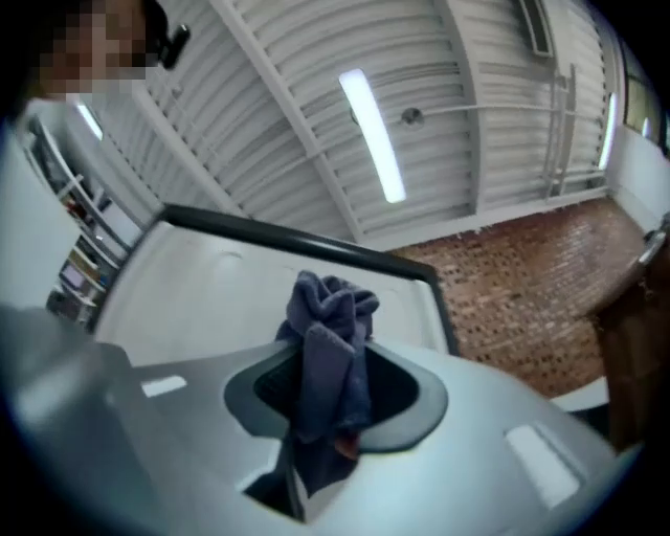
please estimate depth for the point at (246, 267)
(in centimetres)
It's roughly 16.1 centimetres from the lens.

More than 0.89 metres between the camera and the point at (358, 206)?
Yes.

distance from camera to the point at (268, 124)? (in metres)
That's 1.306 metres.

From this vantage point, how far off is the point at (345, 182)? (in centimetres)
Its depth is about 182.1 centimetres.

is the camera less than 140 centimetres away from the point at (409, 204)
No.

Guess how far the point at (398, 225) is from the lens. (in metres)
The depth is 2.168 metres.

